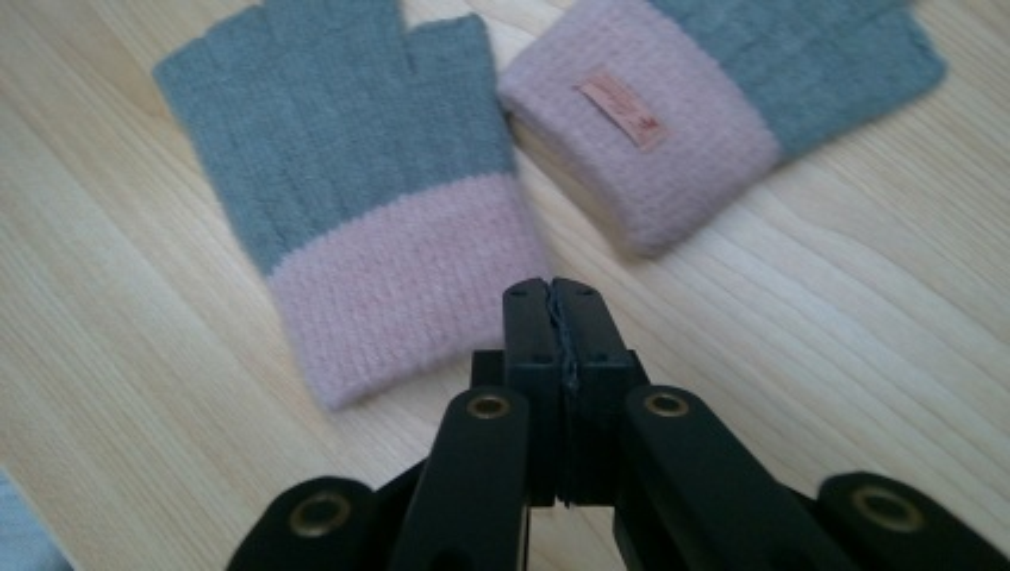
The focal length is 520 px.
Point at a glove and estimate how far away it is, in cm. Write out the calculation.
Pixel: (339, 113)
Endpoints: (240, 242), (498, 112)
Apparent span = sqrt((498 - 240)**2 + (242 - 112)**2) = 289 px
Actual span ~ 9.4 cm
Distance = focal length * actual span / apparent span = 520 * 9.4 / 289 = 16.9 cm
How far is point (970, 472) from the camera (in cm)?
14.6
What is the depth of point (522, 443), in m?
0.063
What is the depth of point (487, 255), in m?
0.163
